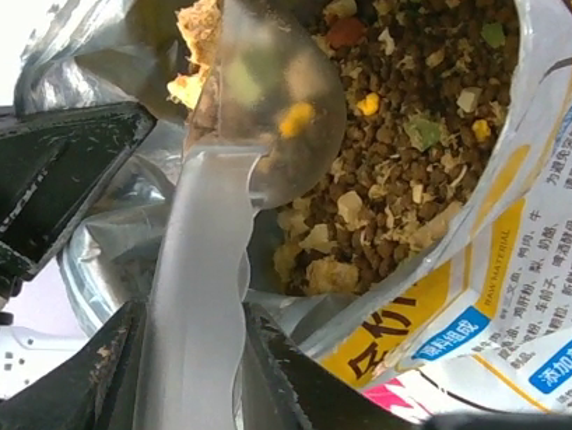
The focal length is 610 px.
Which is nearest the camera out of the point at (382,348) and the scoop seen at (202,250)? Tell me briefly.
I'd say the scoop seen at (202,250).
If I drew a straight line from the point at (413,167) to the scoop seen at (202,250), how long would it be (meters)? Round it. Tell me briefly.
Best guess: 0.17 meters.
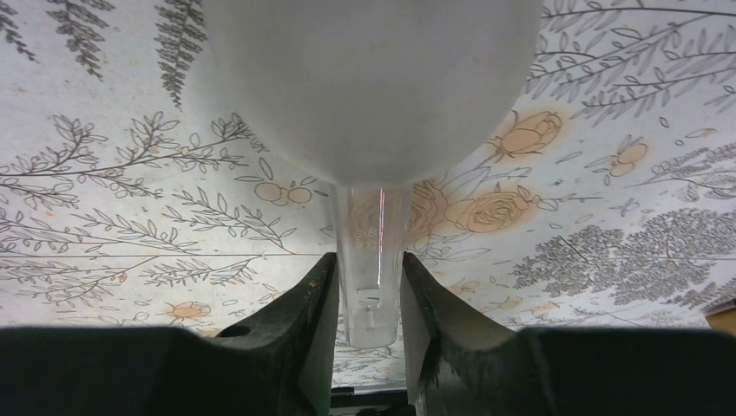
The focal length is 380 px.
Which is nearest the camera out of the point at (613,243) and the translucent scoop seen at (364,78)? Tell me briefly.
I'd say the translucent scoop seen at (364,78).
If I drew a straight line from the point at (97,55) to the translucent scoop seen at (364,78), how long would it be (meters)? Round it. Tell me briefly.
Best guess: 0.06 meters.
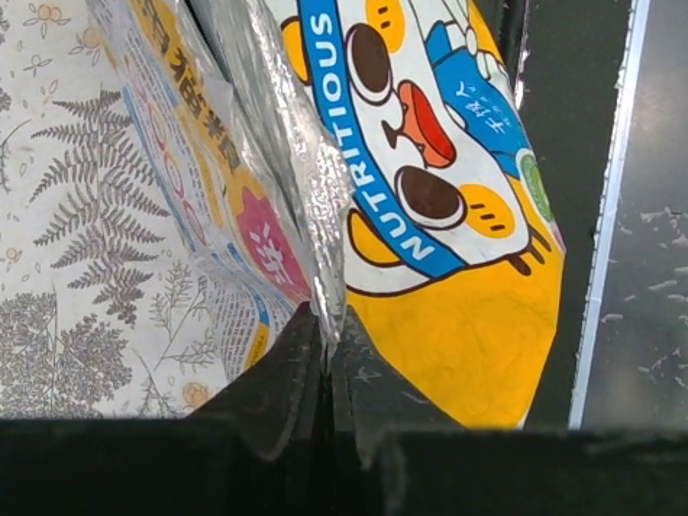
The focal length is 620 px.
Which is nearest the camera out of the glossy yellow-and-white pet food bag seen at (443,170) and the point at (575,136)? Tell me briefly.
I'd say the glossy yellow-and-white pet food bag seen at (443,170).
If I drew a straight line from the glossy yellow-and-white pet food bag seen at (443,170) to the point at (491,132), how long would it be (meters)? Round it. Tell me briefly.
Best guess: 0.03 meters.
